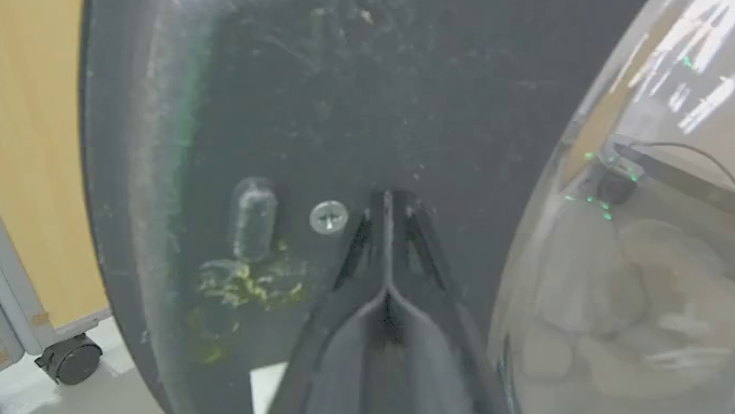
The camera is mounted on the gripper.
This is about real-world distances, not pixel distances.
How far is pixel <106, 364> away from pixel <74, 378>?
4.1 centimetres

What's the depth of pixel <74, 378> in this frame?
72.5 centimetres

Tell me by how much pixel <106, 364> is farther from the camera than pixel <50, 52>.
22.0 centimetres

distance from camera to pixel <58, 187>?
59.4 centimetres

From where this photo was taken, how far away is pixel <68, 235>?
62.2 centimetres

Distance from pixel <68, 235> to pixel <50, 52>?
21.0 centimetres

